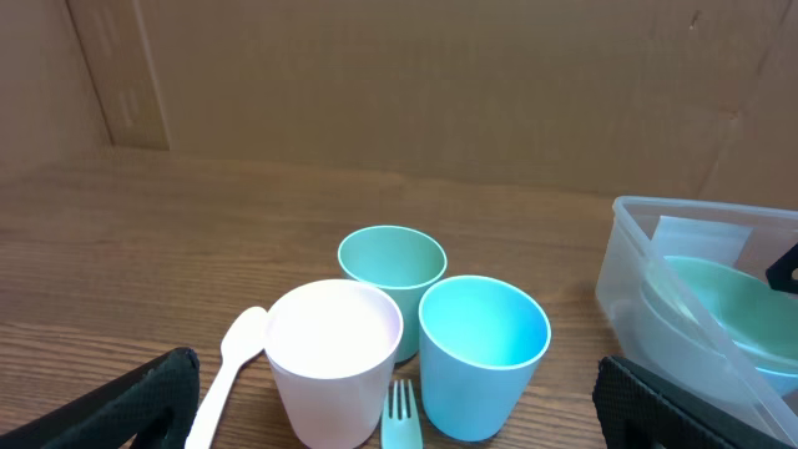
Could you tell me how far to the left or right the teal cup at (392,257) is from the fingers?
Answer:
left: 0.006 m
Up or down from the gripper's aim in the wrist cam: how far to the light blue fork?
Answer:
down: 0.156 m
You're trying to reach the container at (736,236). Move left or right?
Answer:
right
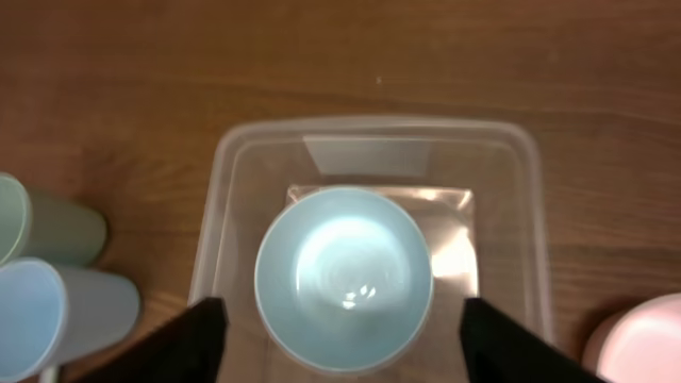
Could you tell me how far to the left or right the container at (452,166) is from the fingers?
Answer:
right: 0.093 m
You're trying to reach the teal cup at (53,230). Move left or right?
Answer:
left
